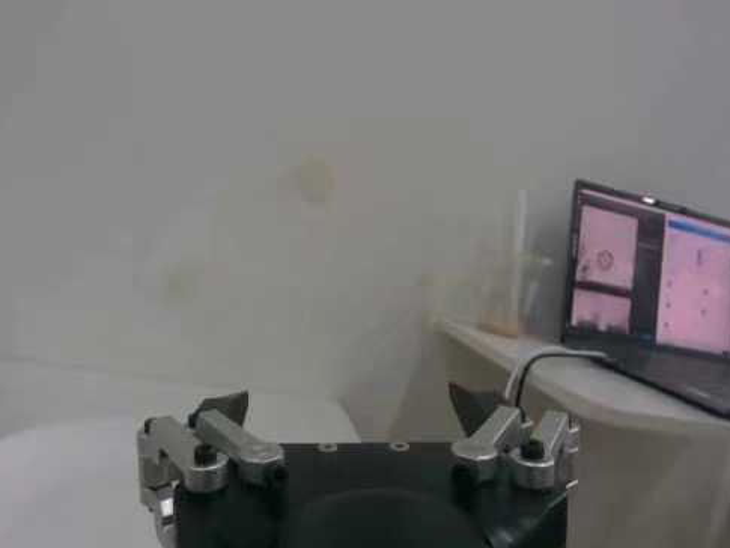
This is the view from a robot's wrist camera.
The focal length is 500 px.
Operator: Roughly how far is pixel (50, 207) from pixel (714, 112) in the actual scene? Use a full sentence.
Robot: In the real scene, pixel (50, 207) and pixel (714, 112) are separated by 108.9 centimetres, point to point.
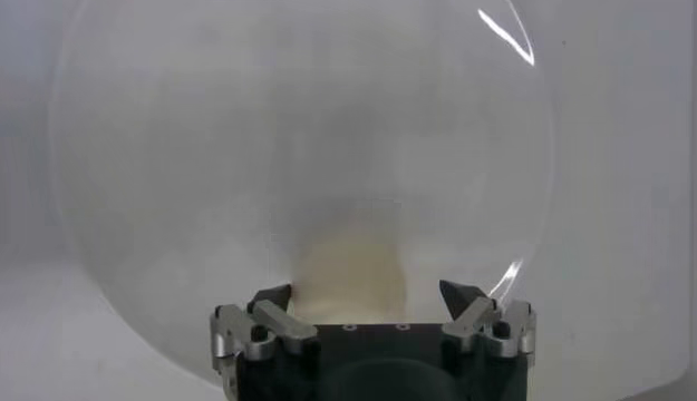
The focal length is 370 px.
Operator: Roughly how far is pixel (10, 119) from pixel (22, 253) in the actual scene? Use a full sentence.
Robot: In the real scene, pixel (10, 119) and pixel (22, 253) are separated by 7.3 centimetres, point to point.
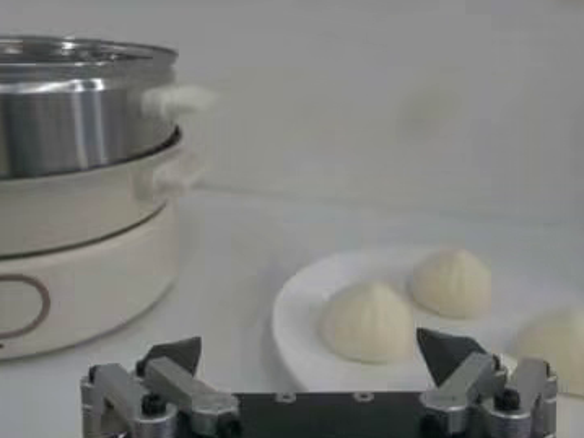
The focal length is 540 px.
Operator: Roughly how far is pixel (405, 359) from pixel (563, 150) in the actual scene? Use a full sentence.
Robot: In the real scene, pixel (405, 359) and pixel (563, 150) are separated by 44.3 centimetres, point to point.
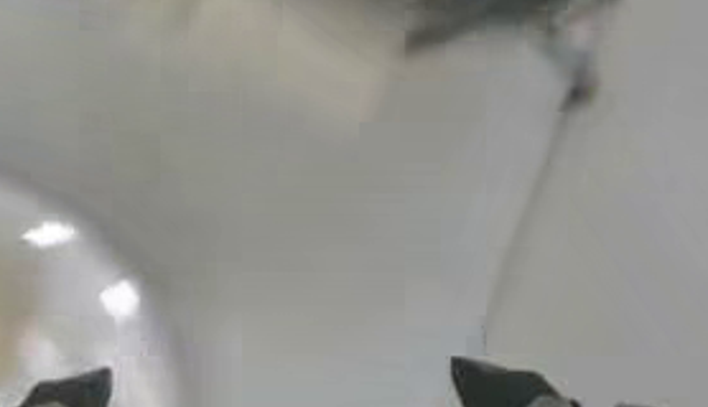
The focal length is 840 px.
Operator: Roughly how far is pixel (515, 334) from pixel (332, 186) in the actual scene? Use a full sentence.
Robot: In the real scene, pixel (515, 334) and pixel (332, 186) are separated by 17.1 centimetres, point to point.
